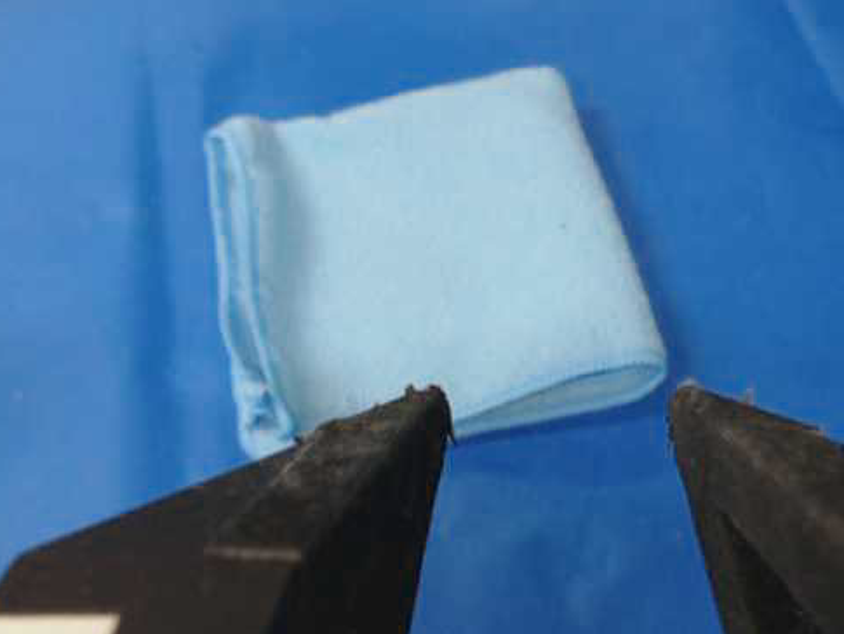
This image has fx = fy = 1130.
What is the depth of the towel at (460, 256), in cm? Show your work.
True size ≈ 14.4 cm
Endpoints: (219, 297), (621, 230)
Size in pixels = √((621 − 219)² + (297 − 230)²) = 408 px
Distance = focal length × true size / size in pixels = 1130 × 14.4 / 408 = 39.9 cm
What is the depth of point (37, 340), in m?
0.406
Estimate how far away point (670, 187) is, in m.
0.433
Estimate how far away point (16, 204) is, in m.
0.447
